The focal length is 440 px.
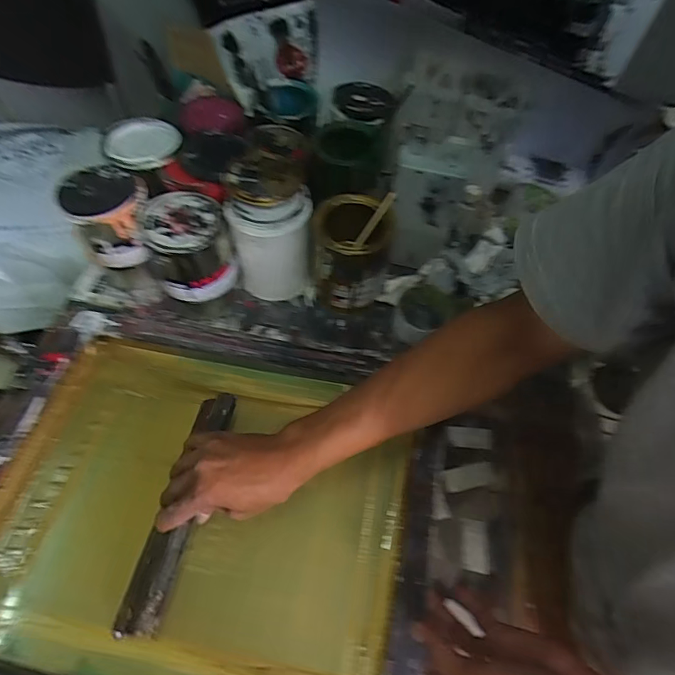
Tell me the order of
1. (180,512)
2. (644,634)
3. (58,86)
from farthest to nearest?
(58,86) > (180,512) > (644,634)

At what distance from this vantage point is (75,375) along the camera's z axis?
57.3 centimetres

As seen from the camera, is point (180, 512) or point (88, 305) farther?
point (88, 305)

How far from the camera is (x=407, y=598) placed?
0.405 m

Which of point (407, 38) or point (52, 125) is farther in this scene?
point (52, 125)

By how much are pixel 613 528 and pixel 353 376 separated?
0.974 feet

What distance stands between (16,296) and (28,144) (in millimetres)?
370

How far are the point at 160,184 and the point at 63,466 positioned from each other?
38.3cm

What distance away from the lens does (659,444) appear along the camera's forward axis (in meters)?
0.260

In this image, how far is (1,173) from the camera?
94.5 cm

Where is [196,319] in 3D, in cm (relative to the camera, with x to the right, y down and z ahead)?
(-21.1, -2.7, 65.3)

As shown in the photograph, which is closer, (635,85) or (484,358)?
(484,358)

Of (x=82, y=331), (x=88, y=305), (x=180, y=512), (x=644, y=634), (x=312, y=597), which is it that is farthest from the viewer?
(x=88, y=305)

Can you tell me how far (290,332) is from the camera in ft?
2.122

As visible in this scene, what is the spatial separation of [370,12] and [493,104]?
21.7cm

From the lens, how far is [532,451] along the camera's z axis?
0.565 m

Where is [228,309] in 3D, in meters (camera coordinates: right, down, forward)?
(-0.166, -0.043, 0.666)

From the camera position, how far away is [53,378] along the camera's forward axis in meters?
0.560

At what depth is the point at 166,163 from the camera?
0.606m

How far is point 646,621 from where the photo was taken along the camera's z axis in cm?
28.4

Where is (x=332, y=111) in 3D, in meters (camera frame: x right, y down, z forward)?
(-0.008, -0.365, 0.699)

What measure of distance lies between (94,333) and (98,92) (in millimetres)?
712

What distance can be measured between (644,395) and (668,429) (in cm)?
2.6
